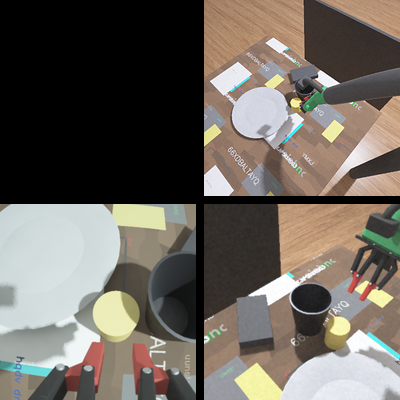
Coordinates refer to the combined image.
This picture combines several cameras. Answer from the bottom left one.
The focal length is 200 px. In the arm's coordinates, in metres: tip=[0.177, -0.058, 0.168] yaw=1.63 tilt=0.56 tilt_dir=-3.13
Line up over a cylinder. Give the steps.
Cylinder: at (115, 315)
Spot straight below the gripper: (115, 355)
Offset right in the image ~ -0.002 m
Offset up in the image ~ 0.039 m
Image right, in the arm's axes = (cos(yaw), sin(yaw)) = (cos(1.63), sin(1.63)) = (-0.059, 0.998)
Image up, in the arm's axes = (-sin(yaw), cos(yaw)) = (-0.998, -0.059)
Move = offset right * image right + offset up * image up = -0.002 * (-0.059, 0.998) + 0.039 * (-0.998, -0.059) = (-0.039, -0.004) m
Target = tip + move = (0.177, -0.058) + (-0.039, -0.004) = (0.138, -0.062) m
Length of the move = sqrt((-0.039)**2 + (-0.004)**2) = 0.039 m
Lined up before moving (within 0.02 m)? 0.039 >= 0.02, so no
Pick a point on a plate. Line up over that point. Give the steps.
Plate: at (43, 259)
Spot straight below the gripper: (115, 355)
Offset right in the image ~ -0.114 m
Offset up in the image ~ 0.135 m
Image right, in the arm's axes = (cos(yaw), sin(yaw)) = (cos(1.63), sin(1.63)) = (-0.059, 0.998)
Image up, in the arm's axes = (-sin(yaw), cos(yaw)) = (-0.998, -0.059)
Move = offset right * image right + offset up * image up = -0.114 * (-0.059, 0.998) + 0.135 * (-0.998, -0.059) = (-0.128, -0.122) m
Target = tip + move = (0.177, -0.058) + (-0.128, -0.122) = (0.049, -0.180) m
Length of the move = sqrt((-0.128)**2 + (-0.122)**2) = 0.177 m
Lined up before moving (within 0.02 m)? 0.177 >= 0.02, so no
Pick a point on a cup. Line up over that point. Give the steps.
Cup: at (189, 299)
Spot straight below the gripper: (115, 355)
Offset right in the image ~ 0.095 m
Offset up in the image ~ 0.074 m
Image right, in the arm's axes = (cos(yaw), sin(yaw)) = (cos(1.63), sin(1.63)) = (-0.059, 0.998)
Image up, in the arm's axes = (-sin(yaw), cos(yaw)) = (-0.998, -0.059)
Move = offset right * image right + offset up * image up = 0.095 * (-0.059, 0.998) + 0.074 * (-0.998, -0.059) = (-0.079, 0.090) m
Target = tip + move = (0.177, -0.058) + (-0.079, 0.090) = (0.098, 0.032) m
Length of the move = sqrt((-0.079)**2 + 0.090**2) = 0.120 m
Lined up before moving (within 0.02 m)? 0.120 >= 0.02, so no
